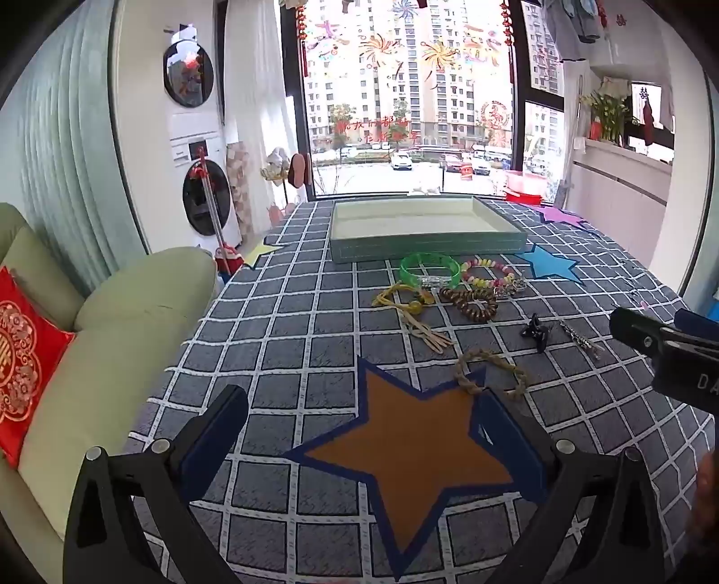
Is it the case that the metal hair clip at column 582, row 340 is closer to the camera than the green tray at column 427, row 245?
yes
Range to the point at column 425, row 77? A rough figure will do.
approximately 60 inches
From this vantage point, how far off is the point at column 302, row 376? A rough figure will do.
approximately 8 inches
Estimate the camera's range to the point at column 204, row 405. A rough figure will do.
approximately 7 inches
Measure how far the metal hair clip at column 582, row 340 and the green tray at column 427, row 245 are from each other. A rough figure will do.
approximately 9 inches
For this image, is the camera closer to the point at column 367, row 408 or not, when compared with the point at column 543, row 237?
yes
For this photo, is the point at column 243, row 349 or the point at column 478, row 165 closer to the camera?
the point at column 243, row 349
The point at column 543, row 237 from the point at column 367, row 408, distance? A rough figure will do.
approximately 18 inches
